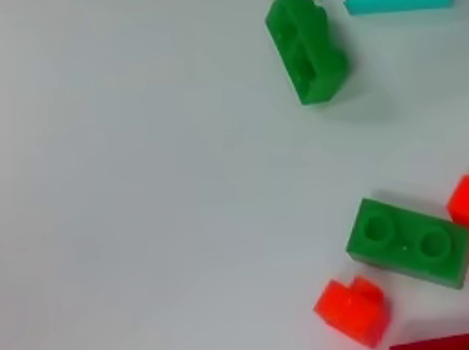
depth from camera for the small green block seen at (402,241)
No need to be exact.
About 29 centimeters from the camera.
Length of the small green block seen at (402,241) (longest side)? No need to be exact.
It measures roughly 3 centimeters.
